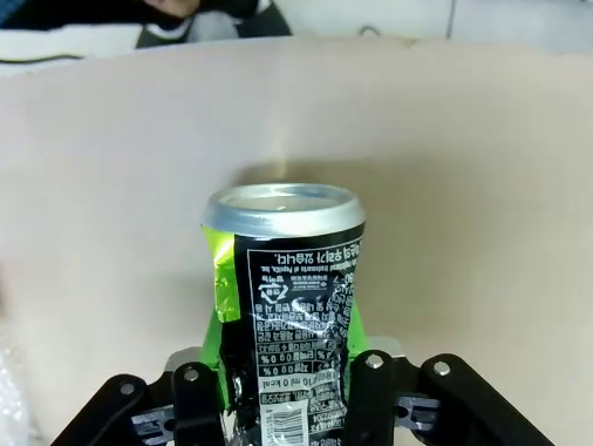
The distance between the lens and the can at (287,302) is 4 in.
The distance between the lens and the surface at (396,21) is 29 in.
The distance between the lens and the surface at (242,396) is 5 in.
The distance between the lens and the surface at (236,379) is 5 in.
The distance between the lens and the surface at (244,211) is 4 in.
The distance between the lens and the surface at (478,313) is 7 in.
